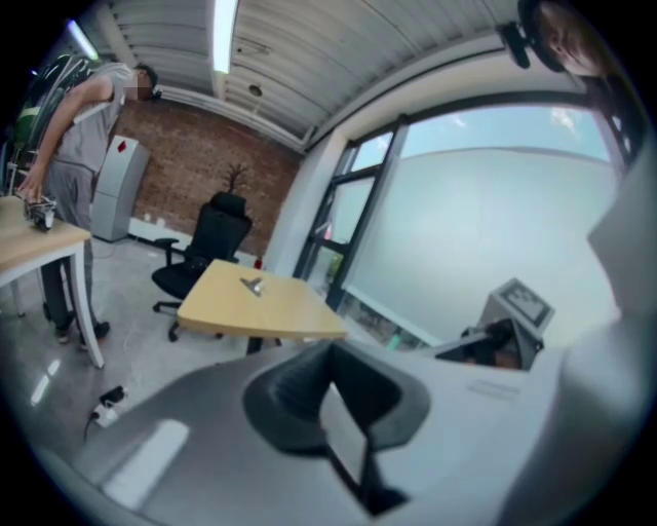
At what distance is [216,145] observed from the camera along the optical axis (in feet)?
6.329

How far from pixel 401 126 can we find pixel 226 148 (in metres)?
2.749

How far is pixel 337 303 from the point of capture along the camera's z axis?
1.357 metres

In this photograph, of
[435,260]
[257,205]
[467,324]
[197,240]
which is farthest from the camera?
[257,205]

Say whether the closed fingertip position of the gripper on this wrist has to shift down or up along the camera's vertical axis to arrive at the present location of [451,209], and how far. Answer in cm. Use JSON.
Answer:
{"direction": "up", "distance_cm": 39.6}

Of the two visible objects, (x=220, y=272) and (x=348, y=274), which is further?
(x=348, y=274)

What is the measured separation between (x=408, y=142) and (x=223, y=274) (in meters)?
1.846

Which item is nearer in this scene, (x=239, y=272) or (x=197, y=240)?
(x=239, y=272)

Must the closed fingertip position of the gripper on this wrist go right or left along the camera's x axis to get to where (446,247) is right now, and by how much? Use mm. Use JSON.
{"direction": "right", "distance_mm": 678}

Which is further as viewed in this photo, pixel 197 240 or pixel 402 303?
pixel 197 240

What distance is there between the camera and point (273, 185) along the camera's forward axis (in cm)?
266.8

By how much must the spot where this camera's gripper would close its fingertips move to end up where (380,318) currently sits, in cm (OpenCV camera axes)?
(35.7, 34.7, 94.9)

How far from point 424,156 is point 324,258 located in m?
1.543

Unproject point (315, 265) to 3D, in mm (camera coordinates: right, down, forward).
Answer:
(-200, 25, 2173)

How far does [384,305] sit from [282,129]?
2927 millimetres

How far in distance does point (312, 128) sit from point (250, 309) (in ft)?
10.038

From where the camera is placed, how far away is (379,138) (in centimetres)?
153.9

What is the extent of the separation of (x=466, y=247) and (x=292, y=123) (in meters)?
3.290

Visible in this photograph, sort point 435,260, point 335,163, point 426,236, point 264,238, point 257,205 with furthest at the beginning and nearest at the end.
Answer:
point 264,238 > point 257,205 > point 335,163 > point 426,236 > point 435,260

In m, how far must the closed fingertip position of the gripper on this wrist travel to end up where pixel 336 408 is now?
0.757

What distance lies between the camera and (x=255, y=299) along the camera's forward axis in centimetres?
58.5

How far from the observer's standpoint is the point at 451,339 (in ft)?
2.136

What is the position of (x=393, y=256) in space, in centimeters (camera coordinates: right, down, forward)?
(46.7, -5.5, 108.6)

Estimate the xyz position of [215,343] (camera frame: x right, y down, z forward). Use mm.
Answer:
(-920, 641, 996)

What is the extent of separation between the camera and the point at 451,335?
0.655 m

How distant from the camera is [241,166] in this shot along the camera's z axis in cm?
228.4

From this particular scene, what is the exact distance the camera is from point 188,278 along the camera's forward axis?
92.8 cm
